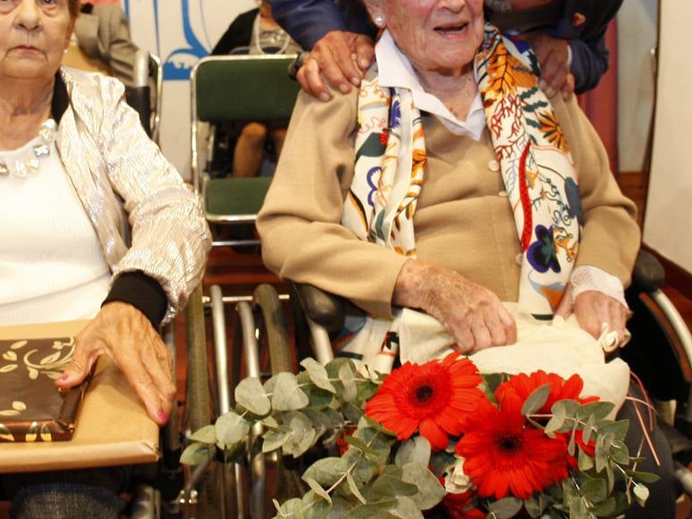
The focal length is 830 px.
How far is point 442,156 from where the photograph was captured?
1722mm

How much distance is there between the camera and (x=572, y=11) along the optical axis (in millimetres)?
1880

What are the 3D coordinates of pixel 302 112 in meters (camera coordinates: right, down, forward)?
(-0.09, -0.30, 1.70)

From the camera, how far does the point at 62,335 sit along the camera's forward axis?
1.39m

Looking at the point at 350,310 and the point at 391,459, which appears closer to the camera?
the point at 391,459

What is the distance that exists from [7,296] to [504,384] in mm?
936

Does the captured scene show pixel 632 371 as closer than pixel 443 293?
No

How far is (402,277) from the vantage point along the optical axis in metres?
1.53

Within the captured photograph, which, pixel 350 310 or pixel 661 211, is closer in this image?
pixel 350 310

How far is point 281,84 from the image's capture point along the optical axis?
3145 mm

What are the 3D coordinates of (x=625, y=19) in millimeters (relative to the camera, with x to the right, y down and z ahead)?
(1644, -1428, 5066)

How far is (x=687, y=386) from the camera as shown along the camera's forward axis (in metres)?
1.68

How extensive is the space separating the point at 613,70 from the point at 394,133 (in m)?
3.88

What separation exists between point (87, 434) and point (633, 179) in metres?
4.67

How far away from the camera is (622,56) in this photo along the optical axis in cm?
511

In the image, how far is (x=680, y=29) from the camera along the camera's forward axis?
3507mm

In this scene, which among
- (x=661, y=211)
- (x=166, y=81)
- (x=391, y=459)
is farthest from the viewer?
(x=166, y=81)

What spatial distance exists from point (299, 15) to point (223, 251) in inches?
102

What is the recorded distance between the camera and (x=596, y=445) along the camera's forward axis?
1199 millimetres

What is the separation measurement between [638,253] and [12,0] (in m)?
1.36

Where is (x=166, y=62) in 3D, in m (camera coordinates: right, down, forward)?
(-1.12, -1.23, 5.06)

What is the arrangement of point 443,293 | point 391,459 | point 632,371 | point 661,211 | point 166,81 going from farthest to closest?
point 166,81 > point 661,211 > point 632,371 > point 443,293 > point 391,459

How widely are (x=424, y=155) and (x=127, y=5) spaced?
3.82 m
